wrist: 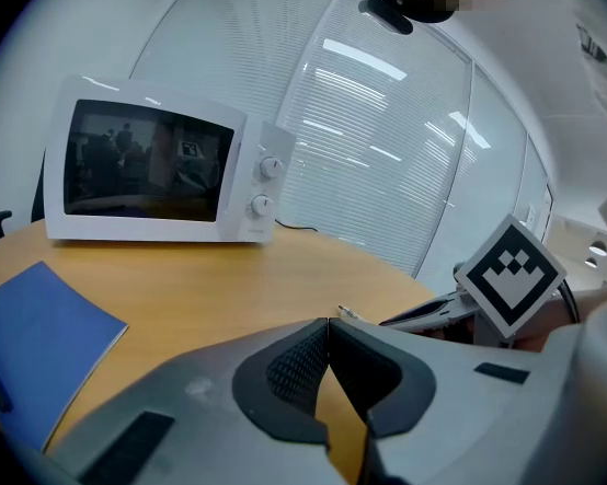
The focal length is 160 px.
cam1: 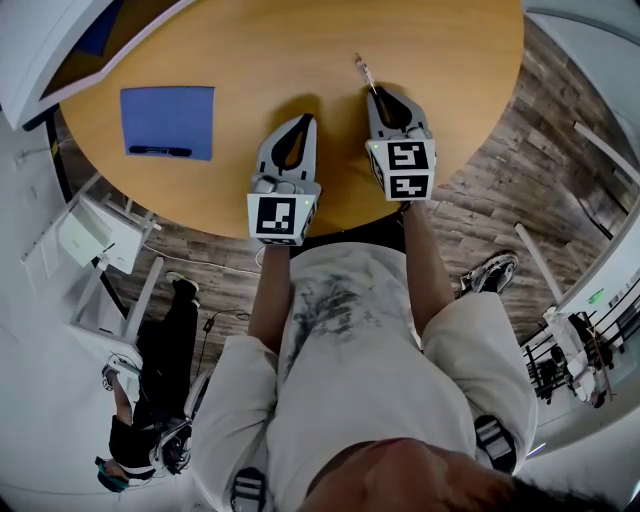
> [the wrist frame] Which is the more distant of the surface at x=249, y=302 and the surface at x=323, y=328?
the surface at x=249, y=302
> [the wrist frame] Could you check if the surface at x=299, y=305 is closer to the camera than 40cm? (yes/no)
yes
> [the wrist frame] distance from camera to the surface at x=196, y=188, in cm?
25.0cm
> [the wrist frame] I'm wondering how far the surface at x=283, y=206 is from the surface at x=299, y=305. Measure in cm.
56.6cm
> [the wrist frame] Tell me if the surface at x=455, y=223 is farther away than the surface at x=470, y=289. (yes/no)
yes
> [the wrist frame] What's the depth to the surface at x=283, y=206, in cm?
72.6cm
